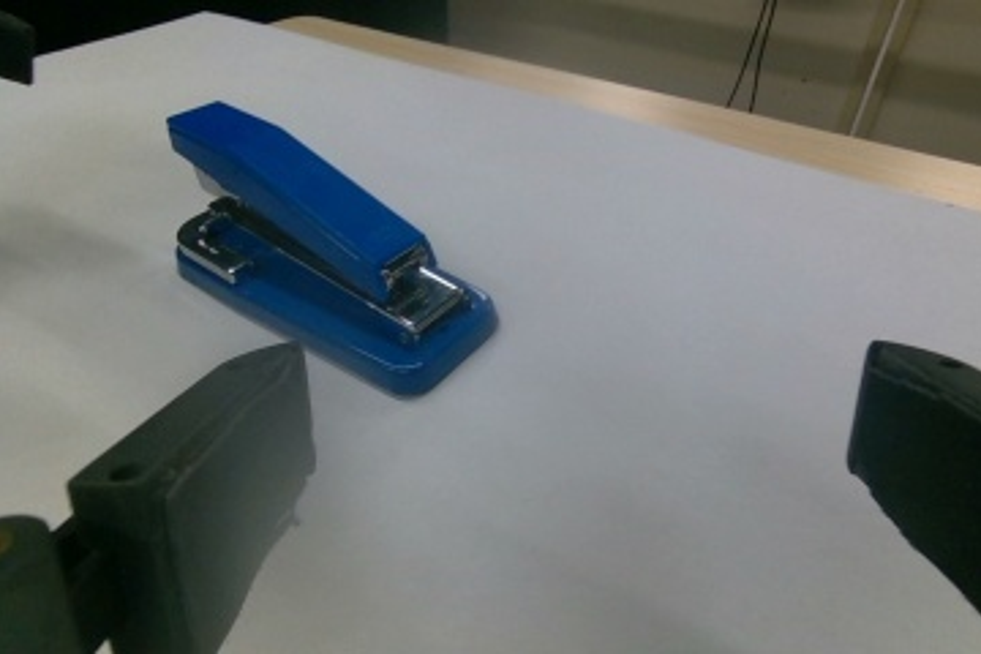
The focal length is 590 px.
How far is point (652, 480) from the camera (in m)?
0.163
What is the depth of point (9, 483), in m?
0.165
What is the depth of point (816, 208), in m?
0.269
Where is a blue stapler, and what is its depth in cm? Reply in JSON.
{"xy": [298, 249], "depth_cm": 20.7}
